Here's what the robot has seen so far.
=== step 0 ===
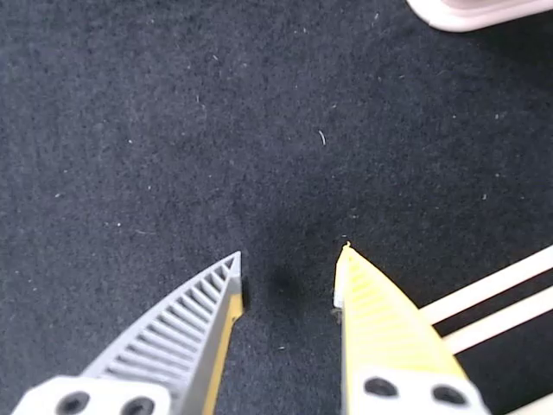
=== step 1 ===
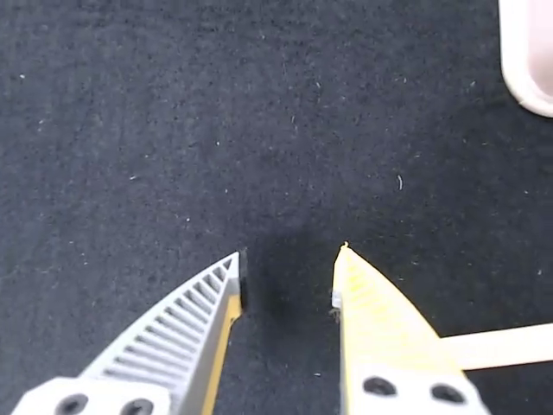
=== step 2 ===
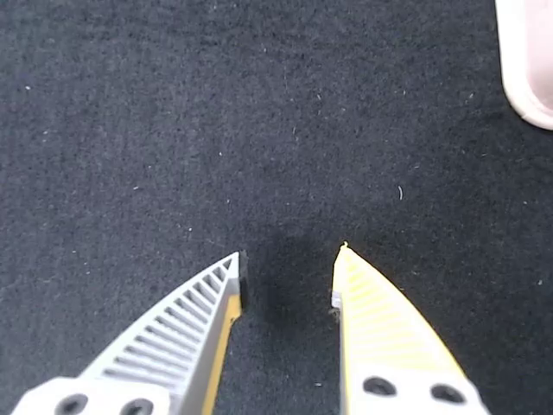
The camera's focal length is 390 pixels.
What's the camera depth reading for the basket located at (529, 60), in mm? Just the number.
142

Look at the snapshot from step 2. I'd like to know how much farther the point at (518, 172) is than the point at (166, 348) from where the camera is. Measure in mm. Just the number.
54

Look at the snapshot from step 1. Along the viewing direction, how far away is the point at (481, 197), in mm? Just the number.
142

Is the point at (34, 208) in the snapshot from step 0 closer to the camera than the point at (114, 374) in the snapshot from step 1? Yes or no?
no

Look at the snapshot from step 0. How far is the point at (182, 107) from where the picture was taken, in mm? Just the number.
142

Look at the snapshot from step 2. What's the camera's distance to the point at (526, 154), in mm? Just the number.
144

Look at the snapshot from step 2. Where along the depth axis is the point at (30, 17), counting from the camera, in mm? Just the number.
160

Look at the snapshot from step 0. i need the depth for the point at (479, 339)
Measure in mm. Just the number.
132

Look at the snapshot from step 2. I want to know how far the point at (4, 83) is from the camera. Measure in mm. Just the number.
158

